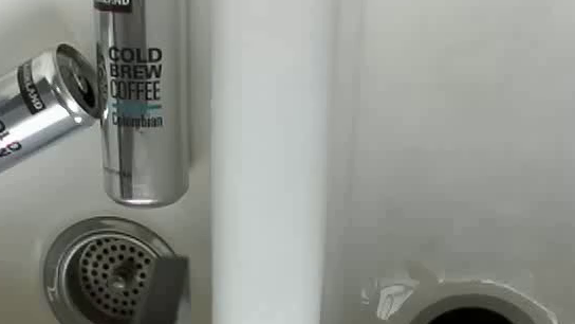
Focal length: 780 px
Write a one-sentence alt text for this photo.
Two silver cold brew coffee cans lie in the left side of a white double sink, with a pale divider down the middle.

The spot at (238, 169) or the spot at (50, 91): which one is nearer the camera? Reply in plain English.
The spot at (238, 169) is the nearer one.

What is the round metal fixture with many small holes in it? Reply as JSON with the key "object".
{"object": "sink drain strainer"}

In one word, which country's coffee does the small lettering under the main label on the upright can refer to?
Colombia

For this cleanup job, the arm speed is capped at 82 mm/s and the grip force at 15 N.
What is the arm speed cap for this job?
82 mm/s

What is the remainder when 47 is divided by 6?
The remainder is 5, because 6 times 7 is 42 and 47 minus 42 is 5.

